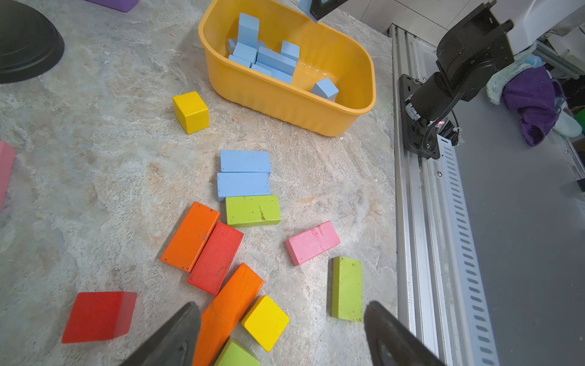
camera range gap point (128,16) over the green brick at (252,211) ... 7.1 centimetres
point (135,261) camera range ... 18.4 centimetres
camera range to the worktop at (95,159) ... 20.7 centimetres
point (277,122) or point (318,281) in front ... point (318,281)
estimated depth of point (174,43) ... 29.5 centimetres
